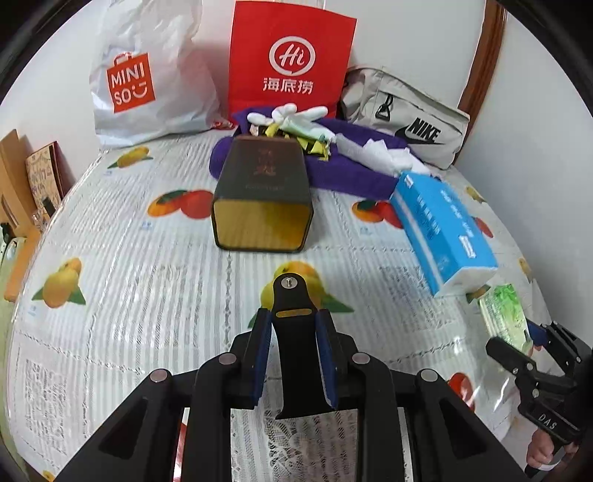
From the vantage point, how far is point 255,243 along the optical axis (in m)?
0.201

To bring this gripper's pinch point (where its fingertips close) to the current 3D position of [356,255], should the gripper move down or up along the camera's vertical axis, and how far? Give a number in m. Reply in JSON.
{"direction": "up", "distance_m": 0.037}

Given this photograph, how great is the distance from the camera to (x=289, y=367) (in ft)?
0.356

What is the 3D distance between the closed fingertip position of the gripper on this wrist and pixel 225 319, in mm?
62

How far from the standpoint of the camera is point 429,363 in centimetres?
16.2

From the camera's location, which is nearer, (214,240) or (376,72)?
(214,240)

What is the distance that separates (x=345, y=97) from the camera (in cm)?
39.3

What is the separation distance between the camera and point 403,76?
0.323 m

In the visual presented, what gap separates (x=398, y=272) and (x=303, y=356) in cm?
15.8

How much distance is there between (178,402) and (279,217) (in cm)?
14.5

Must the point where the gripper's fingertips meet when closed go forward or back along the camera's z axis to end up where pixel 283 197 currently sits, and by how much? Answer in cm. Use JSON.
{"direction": "forward", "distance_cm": 3.6}

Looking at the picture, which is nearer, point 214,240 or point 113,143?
point 214,240

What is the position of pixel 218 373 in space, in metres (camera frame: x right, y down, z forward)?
(-0.025, 0.039, 0.067)

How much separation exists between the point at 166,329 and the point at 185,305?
0.025 metres

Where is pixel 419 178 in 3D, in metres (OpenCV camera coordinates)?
(0.163, -0.102, 0.248)

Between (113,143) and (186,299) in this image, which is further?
(113,143)

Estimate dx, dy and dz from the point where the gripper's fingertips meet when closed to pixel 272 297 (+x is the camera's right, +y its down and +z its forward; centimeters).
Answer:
(-1.6, -0.2, 5.3)

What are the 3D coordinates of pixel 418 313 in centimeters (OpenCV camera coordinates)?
(12.2, 5.4, 19.2)

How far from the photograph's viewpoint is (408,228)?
257 mm

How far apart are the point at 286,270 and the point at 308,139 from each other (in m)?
0.231

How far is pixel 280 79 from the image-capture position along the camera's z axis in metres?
0.331

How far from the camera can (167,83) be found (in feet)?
0.755

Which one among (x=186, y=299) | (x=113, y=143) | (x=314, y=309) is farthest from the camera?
(x=113, y=143)

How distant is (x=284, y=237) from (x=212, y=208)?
65 mm

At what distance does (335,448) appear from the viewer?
0.375ft

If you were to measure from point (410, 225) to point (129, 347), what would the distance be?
31.6cm

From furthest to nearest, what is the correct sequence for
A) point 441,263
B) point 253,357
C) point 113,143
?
point 113,143, point 441,263, point 253,357
